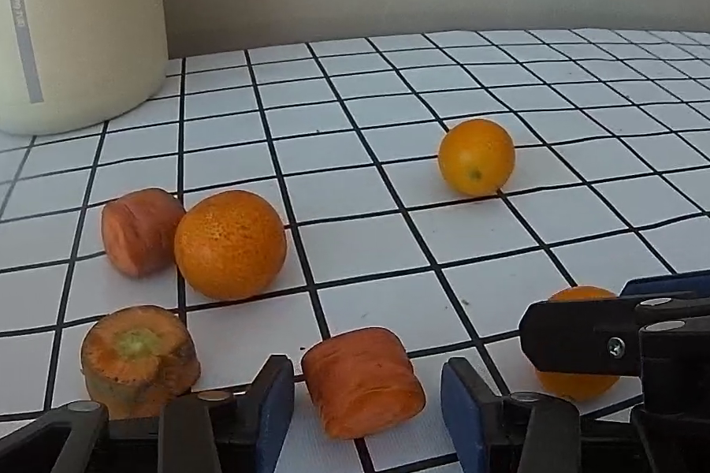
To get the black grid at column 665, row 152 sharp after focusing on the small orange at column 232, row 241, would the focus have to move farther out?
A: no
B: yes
B: yes

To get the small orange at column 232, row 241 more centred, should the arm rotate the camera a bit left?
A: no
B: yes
B: yes

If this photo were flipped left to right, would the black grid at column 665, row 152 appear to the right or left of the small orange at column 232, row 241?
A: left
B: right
A: left

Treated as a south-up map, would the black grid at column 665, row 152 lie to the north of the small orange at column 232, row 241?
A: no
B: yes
A: no

